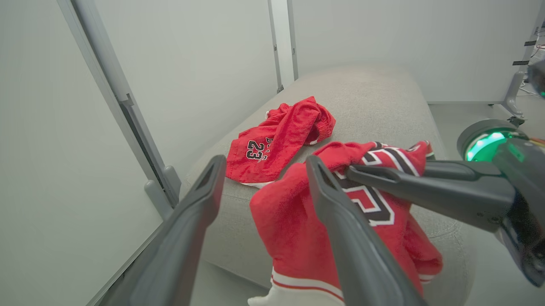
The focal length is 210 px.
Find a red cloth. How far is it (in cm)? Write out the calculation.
Position in the image: (298, 126)
Opposite edges: (230, 178), (321, 105)
Span in pixels = √((321 − 230)² + (178 − 105)²) = 117 px
Physical span ≈ 22.9 cm
Depth = focal length × physical span / span in pixels = 210 × 22.9 / 117 = 41.1 cm
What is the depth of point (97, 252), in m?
0.526
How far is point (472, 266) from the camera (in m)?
0.263
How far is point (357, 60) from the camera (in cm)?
121.6
